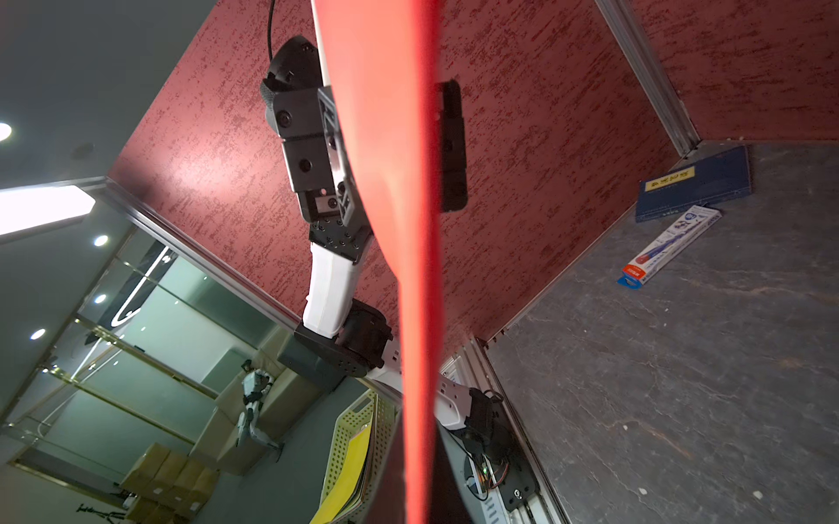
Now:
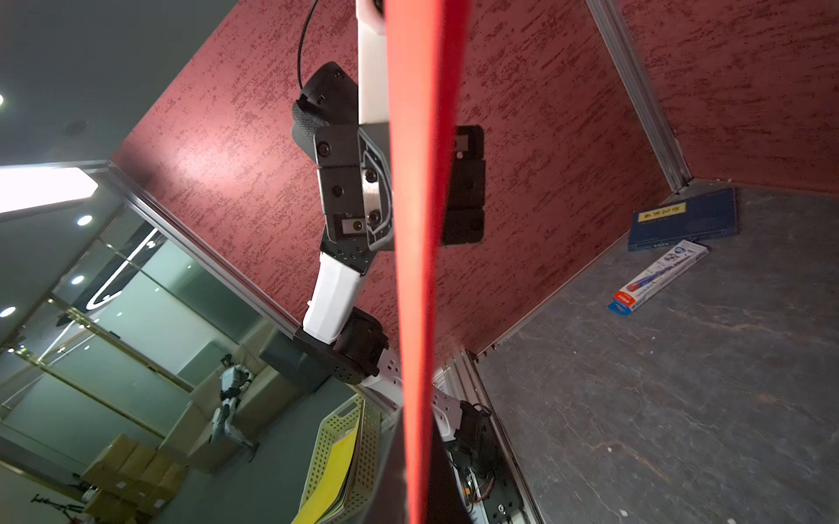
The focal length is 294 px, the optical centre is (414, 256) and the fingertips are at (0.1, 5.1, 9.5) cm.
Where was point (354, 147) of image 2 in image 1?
[317, 114]
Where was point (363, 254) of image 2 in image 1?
[353, 241]
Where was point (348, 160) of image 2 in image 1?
[311, 129]
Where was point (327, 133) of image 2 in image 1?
[286, 101]
